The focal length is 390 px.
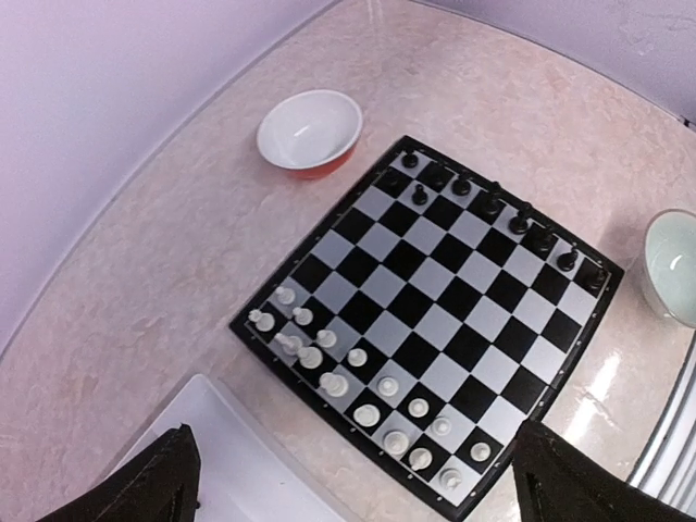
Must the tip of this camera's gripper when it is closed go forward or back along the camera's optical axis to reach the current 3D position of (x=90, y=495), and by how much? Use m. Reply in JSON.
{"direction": "back", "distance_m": 0.038}

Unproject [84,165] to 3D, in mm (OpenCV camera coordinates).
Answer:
(-382, -138, 451)

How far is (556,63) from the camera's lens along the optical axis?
45.6cm

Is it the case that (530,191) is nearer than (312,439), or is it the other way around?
(312,439)

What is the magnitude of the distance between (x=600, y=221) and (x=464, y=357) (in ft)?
0.713

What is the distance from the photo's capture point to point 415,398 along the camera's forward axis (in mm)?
306

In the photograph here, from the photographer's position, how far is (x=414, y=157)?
399 mm

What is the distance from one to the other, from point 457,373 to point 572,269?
0.491ft

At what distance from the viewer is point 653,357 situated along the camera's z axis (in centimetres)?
28.8

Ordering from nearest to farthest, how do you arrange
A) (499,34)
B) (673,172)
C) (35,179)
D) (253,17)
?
(673,172)
(35,179)
(499,34)
(253,17)

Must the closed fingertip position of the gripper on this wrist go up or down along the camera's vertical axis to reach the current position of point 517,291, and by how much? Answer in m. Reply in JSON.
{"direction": "up", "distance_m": 0.023}

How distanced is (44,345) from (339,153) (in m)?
0.481

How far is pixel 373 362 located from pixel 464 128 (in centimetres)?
29.3

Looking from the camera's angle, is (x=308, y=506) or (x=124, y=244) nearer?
(x=308, y=506)

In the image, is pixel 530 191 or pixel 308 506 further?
pixel 530 191

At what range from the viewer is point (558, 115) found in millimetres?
417

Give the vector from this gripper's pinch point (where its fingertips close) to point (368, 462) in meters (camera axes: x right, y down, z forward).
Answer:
(0.015, 0.125, 0.211)

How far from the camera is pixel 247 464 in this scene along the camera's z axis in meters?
0.318

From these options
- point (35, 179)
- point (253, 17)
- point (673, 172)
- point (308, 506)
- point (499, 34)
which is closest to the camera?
point (308, 506)

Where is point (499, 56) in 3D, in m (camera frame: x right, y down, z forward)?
(0.219, -0.299, 0.476)

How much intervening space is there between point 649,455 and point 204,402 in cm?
44.0

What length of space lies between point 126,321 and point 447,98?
486 mm

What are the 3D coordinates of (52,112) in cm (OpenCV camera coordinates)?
(-38.5, -19.4, 36.9)

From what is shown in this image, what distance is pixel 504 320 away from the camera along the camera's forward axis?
0.318 m

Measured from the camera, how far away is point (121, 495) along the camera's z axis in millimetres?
60

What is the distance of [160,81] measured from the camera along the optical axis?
1.560 feet

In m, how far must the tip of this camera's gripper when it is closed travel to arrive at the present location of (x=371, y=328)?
0.244
